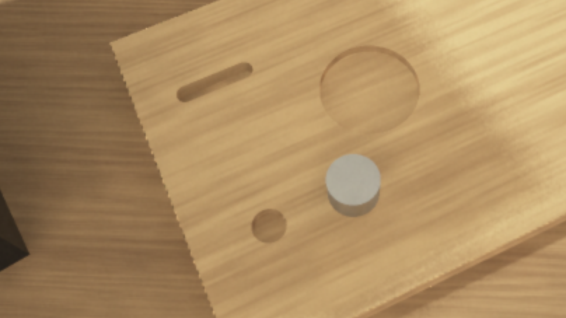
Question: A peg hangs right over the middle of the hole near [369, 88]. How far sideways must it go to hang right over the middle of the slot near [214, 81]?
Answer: around 7.2 cm

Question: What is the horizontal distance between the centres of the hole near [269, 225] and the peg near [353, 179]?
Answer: around 3.8 cm

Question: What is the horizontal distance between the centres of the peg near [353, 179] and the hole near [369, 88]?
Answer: around 5.1 cm

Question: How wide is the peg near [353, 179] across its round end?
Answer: around 2.2 cm

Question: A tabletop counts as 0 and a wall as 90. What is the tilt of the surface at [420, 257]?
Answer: around 0°

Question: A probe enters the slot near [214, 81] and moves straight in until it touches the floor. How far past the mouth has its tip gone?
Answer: around 0.9 cm

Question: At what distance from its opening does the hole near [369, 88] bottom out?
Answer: around 0.5 cm

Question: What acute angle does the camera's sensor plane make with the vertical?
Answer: around 66°

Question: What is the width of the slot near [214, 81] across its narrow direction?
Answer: around 0.9 cm

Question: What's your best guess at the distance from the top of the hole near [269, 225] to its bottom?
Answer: around 0.7 cm

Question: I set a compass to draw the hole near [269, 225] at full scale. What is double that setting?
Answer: around 1.5 cm

